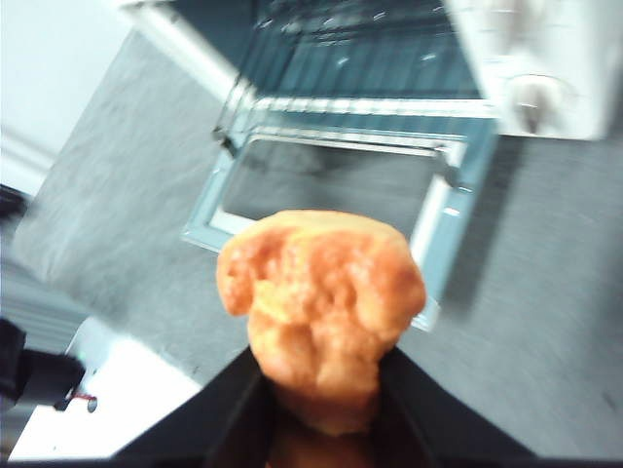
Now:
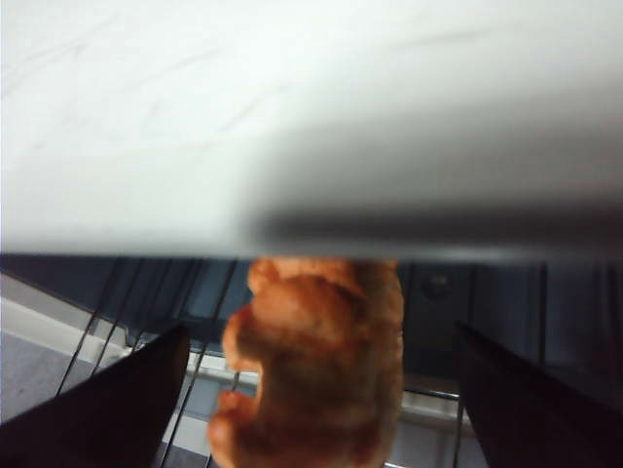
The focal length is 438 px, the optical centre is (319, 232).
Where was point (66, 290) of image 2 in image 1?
[230, 55]
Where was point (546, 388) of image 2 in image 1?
on the gripper
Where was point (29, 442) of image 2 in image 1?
on the gripper
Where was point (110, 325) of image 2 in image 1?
[249, 82]
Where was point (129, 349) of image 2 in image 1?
[258, 100]
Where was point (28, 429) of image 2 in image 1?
on the gripper
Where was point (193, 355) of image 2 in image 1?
[295, 100]
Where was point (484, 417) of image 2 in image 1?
on the gripper
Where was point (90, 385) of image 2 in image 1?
on the gripper
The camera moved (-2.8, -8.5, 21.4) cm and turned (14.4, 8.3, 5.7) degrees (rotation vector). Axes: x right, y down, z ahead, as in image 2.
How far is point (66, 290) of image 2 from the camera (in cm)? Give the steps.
Match in image 1: (230, 55)
Lens distortion: small
With the camera's turn undone = (230, 55) rotated by (-14.4, -8.3, -5.7) degrees = (158, 181)
Parallax in y = 181 - 290 = -109 px
Pixels from centre = 181 - 232 = -51 px
Depth = (focal length * move down - pixels from centre * move ahead) / parallax = (438 * (-8.5) - (-51) * 21.4) / (-109) = (-3723 - (-1091.4)) / (-109) = -2631.6 / (-109) = 24.1 cm
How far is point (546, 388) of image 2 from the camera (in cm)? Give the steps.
Match in image 1: it moves with the camera, so can't triangulate
Depth: about 8.5 cm
